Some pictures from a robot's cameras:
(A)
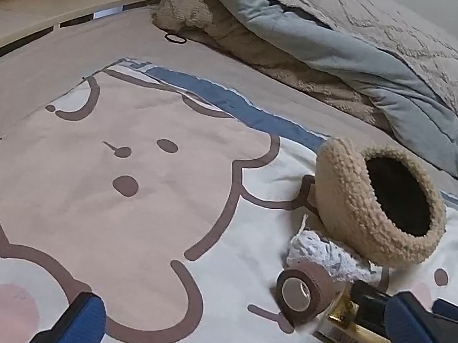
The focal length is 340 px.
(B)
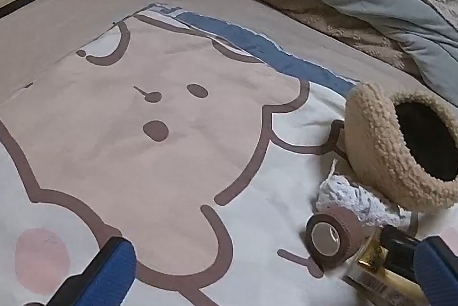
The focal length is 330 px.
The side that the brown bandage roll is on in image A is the right.
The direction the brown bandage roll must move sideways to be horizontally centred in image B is left.
